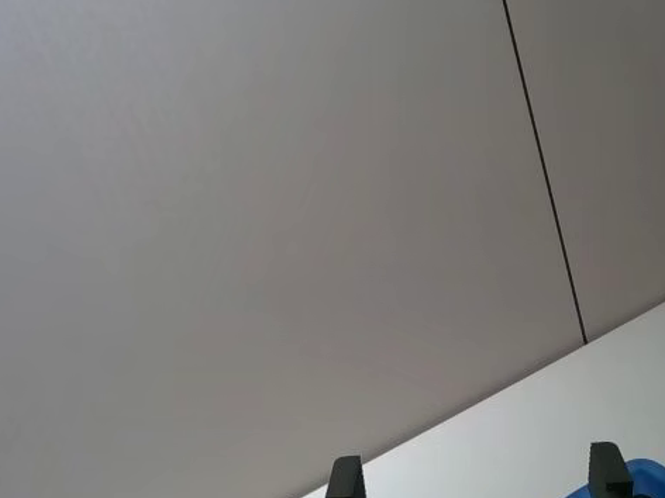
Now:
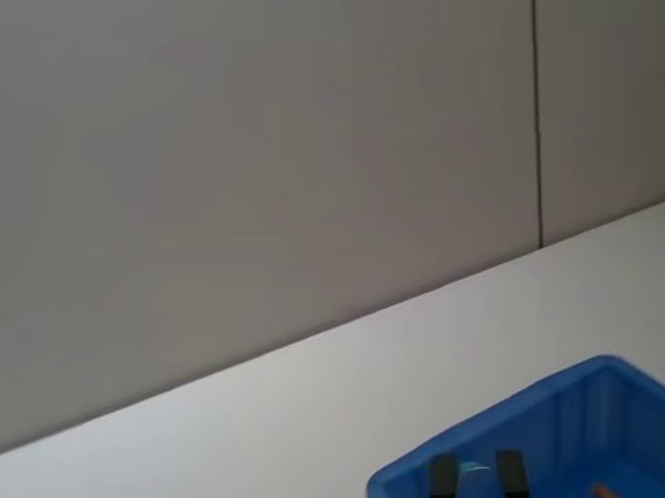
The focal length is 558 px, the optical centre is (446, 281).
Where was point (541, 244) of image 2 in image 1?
[585, 338]
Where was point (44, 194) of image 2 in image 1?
[117, 364]
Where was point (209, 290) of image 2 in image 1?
[265, 430]
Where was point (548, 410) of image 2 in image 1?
out of view
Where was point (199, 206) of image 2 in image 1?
[249, 354]
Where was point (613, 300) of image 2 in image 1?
[661, 390]
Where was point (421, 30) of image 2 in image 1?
[432, 166]
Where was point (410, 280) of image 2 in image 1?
[457, 394]
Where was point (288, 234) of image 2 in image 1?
[332, 367]
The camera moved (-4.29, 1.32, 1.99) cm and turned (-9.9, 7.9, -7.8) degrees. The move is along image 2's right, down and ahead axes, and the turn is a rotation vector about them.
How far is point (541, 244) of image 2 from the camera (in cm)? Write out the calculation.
Match in image 1: (585, 338)
Lens distortion: small
Corrected for the turn = (585, 338) rotated by (9.9, -7.9, 7.8) degrees = (503, 254)
Disparity in x = 503 - 541 = -38 px
Pixels from centre = 503 - 446 = 57 px
Depth = (focal length * move right - pixels from centre * move ahead) / disparity = (558 * (-4.29) - 57 * 1.99) / (-38) = (-2393.82 - 113.43) / (-38) = -2507.25 / (-38) = 66.0 cm
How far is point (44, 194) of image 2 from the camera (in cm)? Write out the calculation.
Match in image 1: (117, 364)
Lens distortion: small
Corrected for the turn = (117, 364) rotated by (9.9, -7.9, 7.8) degrees = (3, 215)
Disparity in x = 3 - 44 = -41 px
Pixels from centre = 3 - 446 = -443 px
Depth = (focal length * move right - pixels from centre * move ahead) / disparity = (558 * (-4.29) - (-443) * 1.99) / (-41) = (-2393.82 - (-881.57)) / (-41) = -1512.25 / (-41) = 36.9 cm
